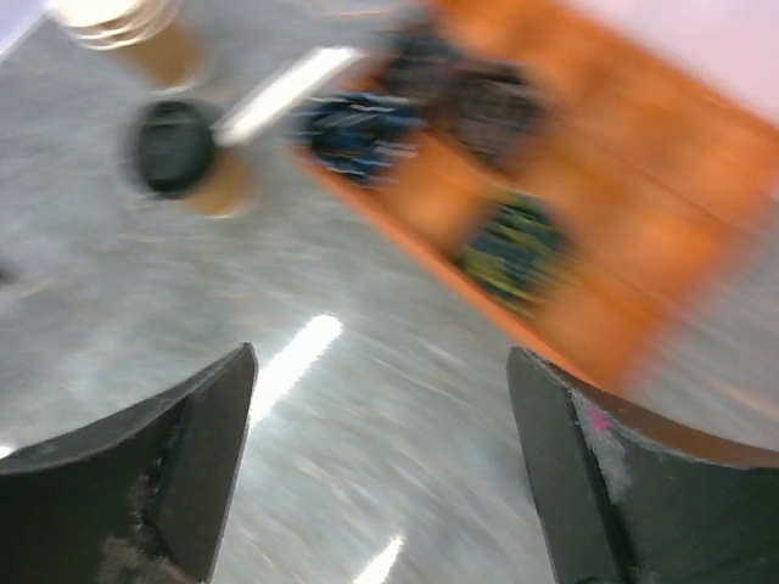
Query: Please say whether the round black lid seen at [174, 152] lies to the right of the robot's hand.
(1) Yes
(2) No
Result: (2) No
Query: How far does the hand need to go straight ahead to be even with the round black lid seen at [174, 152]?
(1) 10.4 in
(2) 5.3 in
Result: (1) 10.4 in
